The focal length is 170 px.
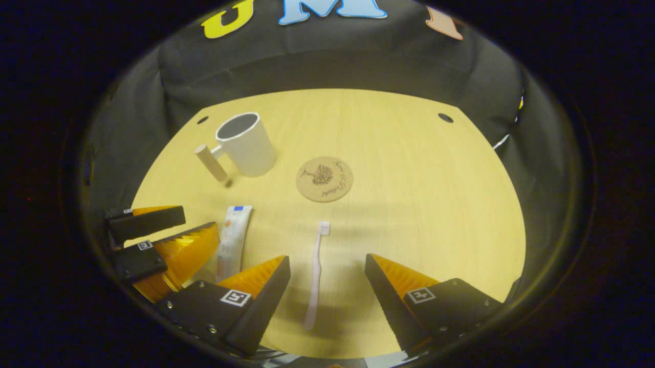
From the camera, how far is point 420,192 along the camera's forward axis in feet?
0.746

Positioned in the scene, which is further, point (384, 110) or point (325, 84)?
point (325, 84)

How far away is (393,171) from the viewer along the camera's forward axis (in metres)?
0.249

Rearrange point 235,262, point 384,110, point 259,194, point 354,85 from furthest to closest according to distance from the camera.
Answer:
point 354,85 → point 384,110 → point 259,194 → point 235,262

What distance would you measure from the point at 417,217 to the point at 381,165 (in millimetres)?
110

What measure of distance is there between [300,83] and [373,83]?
0.268 meters

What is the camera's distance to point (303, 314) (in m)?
0.152

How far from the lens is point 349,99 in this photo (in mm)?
405

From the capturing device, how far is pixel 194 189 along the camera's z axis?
26.7cm

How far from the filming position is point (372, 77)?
1.369 ft

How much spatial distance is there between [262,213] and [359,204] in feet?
0.442

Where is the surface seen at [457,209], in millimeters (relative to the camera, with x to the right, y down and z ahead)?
(213, 17, 203)

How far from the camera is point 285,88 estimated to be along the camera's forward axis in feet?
1.681

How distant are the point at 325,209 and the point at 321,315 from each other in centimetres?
15.4

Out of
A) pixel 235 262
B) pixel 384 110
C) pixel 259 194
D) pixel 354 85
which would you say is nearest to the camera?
pixel 235 262

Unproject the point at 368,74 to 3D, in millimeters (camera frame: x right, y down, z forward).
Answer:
(161, -489, 411)

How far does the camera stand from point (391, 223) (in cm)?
20.6

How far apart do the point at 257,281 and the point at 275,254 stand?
0.098 metres

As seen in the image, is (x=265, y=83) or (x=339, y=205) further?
(x=265, y=83)

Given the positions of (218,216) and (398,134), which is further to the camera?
(398,134)

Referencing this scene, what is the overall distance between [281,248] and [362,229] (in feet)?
0.342

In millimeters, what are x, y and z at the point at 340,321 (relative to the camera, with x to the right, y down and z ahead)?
(21, 158, 143)

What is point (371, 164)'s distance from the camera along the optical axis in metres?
0.259
